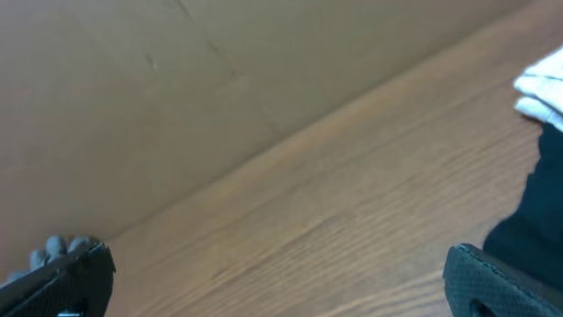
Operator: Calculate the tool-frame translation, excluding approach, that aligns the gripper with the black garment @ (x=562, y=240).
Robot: Right by 20.7 cm, then down by 10.9 cm.
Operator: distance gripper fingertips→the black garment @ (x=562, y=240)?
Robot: About 26.8 cm.
